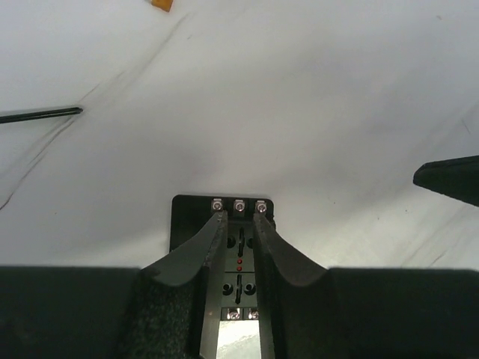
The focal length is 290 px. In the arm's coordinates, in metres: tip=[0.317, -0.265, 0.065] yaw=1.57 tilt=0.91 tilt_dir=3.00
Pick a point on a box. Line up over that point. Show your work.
Box: at (183, 221)
Spot straight below the gripper: (217, 208)
Gap right in the image ≈ -0.022 m
Gap up in the image ≈ -0.009 m
Image right, in the arm's axes = (cos(yaw), sin(yaw)) = (cos(1.57), sin(1.57)) = (0.001, 1.000)
Image up, in the arm's axes = (-sin(yaw), cos(yaw)) = (-1.000, 0.001)
Move = gap right × image right + gap up × image up = -0.022 × (0.001, 1.000) + (-0.009) × (-1.000, 0.001) = (0.009, -0.022) m
Goal = tip + move = (0.317, -0.265) + (0.009, -0.022) = (0.326, -0.287) m
Distance to move = √(0.009² + (-0.022)²) = 0.024 m
Lined up already (within 0.02 m)? 0.024 ≥ 0.02, so no
